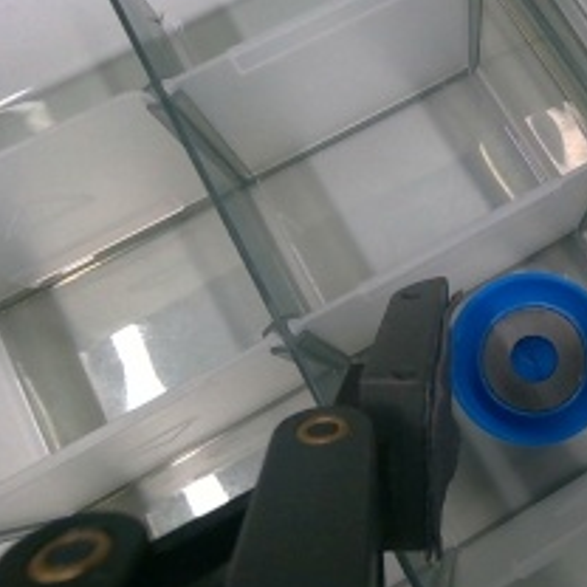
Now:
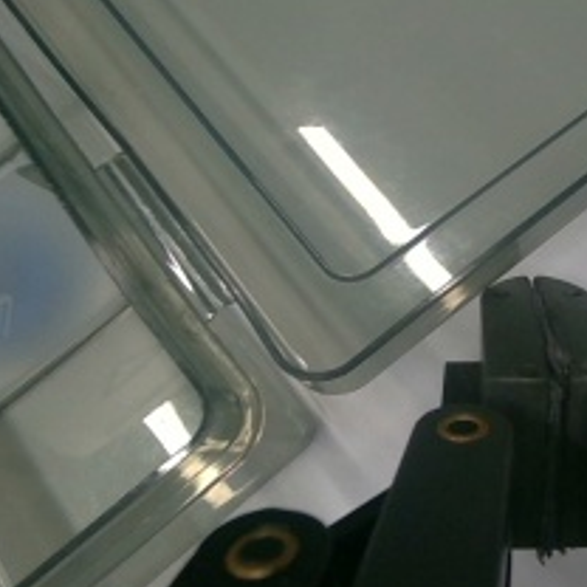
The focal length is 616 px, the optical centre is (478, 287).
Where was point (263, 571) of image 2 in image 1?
on the gripper
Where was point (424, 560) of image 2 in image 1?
on the gripper
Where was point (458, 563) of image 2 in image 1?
on the gripper
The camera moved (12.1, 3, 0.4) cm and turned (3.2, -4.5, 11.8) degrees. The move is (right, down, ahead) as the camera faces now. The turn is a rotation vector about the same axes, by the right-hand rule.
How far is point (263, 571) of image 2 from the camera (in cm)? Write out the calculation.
Match in image 1: it moves with the camera, so can't triangulate
Depth by eye ≈ 5.3 cm
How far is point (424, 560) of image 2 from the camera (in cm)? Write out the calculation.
Match in image 1: it moves with the camera, so can't triangulate
Depth by eye ≈ 5.2 cm
